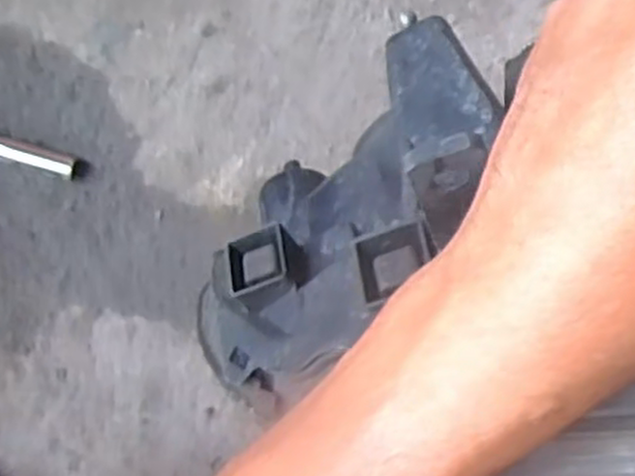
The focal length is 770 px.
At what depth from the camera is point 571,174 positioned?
0.540 feet

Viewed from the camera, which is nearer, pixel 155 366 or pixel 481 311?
pixel 481 311

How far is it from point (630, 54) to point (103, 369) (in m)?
0.468

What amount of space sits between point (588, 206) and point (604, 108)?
0.021 meters

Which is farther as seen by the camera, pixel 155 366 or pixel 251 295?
pixel 155 366

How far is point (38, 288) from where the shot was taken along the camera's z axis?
1.810 ft

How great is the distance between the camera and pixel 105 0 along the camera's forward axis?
0.560m

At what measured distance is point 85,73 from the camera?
561 mm

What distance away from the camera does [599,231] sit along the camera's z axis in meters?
0.158

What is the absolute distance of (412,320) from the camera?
0.601ft

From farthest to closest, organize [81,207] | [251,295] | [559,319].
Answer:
[81,207]
[251,295]
[559,319]

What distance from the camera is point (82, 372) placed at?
0.553 metres

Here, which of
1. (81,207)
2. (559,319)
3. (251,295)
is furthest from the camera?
(81,207)

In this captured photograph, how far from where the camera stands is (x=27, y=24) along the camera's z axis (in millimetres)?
558

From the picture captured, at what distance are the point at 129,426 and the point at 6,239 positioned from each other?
0.156 metres

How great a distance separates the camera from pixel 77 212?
55.8 centimetres

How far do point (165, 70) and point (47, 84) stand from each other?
0.081 metres

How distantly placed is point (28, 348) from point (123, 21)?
0.783 ft

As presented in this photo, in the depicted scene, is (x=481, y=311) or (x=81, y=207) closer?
(x=481, y=311)

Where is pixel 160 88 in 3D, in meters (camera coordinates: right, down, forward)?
(-0.111, -0.106, 0.562)

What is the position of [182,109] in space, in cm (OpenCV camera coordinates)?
(-9.6, -9.1, 56.2)

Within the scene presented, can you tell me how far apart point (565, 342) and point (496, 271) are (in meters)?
0.022

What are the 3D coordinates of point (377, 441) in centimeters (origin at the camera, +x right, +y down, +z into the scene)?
(1.4, 4.6, 17.3)
